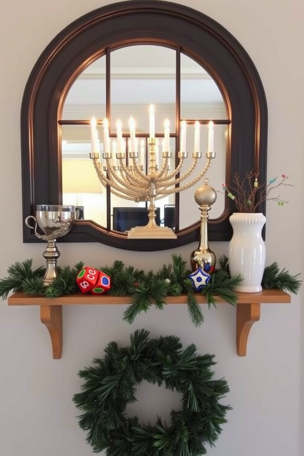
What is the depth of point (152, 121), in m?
0.831
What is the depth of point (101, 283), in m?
0.799
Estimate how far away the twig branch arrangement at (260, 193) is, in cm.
91.9
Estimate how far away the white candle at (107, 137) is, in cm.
87.2
